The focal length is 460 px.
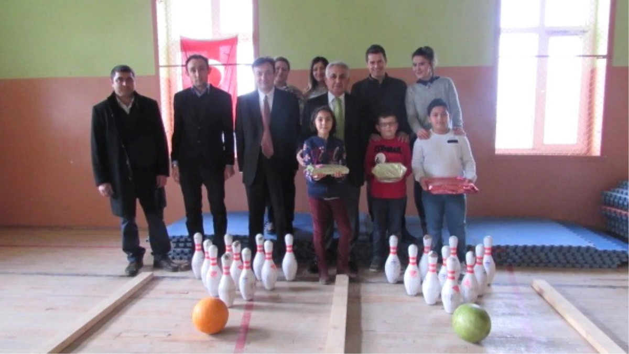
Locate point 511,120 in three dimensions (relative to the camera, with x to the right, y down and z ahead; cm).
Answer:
(147, -42, 344)

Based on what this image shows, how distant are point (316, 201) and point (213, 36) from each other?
5.99 ft

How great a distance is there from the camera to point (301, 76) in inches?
136

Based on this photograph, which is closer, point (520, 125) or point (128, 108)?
point (128, 108)

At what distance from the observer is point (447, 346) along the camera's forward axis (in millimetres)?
1761

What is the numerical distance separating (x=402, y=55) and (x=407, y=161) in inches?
48.4

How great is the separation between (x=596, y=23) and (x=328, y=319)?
2917mm

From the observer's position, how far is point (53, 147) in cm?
374

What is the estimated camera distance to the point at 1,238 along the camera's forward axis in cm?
352

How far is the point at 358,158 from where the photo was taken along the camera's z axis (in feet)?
7.96

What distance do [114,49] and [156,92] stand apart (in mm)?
478

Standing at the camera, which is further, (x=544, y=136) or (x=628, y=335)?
(x=544, y=136)

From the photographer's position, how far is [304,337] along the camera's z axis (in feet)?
6.11

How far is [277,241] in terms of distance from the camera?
2650 millimetres

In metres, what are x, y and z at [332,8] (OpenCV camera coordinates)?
(0.13, -1.24, 3.39)

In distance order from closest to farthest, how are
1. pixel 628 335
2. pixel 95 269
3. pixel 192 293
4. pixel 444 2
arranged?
pixel 628 335
pixel 192 293
pixel 95 269
pixel 444 2

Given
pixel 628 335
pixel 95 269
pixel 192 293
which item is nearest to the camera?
pixel 628 335

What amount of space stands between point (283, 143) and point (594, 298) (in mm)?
1743

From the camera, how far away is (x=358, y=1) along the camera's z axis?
337 centimetres

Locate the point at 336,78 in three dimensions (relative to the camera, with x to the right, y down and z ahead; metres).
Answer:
(0.11, -0.50, 2.38)

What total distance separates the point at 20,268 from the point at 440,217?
98.6 inches

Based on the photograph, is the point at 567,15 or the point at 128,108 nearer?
the point at 128,108

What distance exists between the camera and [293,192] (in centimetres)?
262
